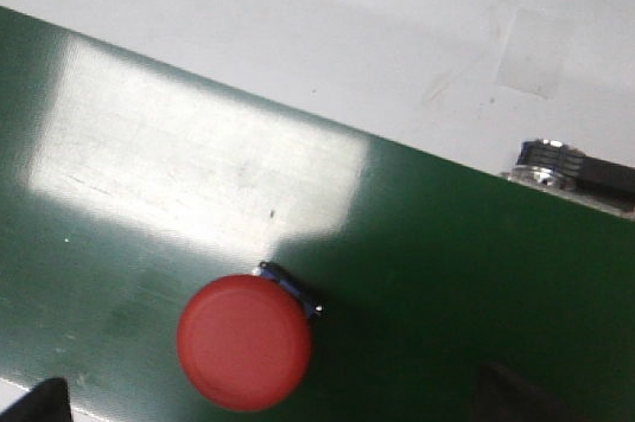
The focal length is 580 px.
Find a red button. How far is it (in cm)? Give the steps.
Pixel: (242, 341)
Edge pixels: (196, 294), (291, 390)
Size in the image = sqrt((291 - 196)**2 + (390 - 294)**2) = 135 px
Real size ~ 3.6 cm
Distance from the camera = focal length * real size / size in the image = 580 * 3.6 / 135 = 15.5 cm
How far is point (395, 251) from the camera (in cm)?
23.0
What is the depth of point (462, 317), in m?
0.228
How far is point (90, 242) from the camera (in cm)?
24.3
